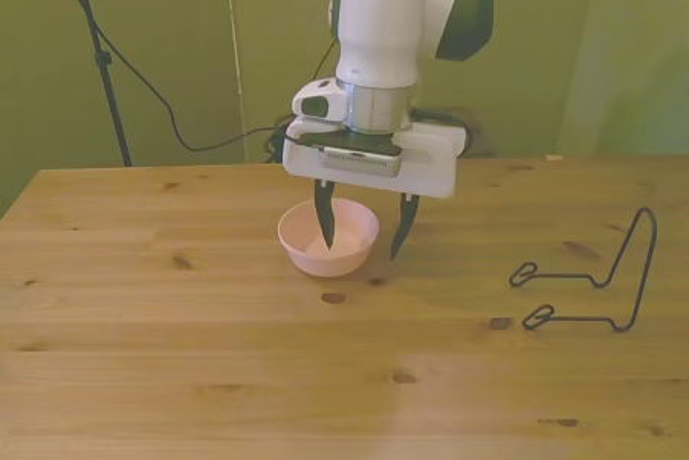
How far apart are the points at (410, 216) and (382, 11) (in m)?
0.24
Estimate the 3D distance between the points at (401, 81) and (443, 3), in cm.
10.9
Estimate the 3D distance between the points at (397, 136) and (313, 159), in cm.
10.2
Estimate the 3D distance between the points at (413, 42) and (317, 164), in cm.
17.7
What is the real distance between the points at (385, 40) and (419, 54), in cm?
11.8
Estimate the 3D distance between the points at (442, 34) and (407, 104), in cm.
9.6
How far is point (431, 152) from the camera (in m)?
0.65
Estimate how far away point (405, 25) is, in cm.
58.4
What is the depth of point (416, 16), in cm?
58.7
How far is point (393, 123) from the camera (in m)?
0.63
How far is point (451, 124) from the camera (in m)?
0.64
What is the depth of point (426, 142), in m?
0.65
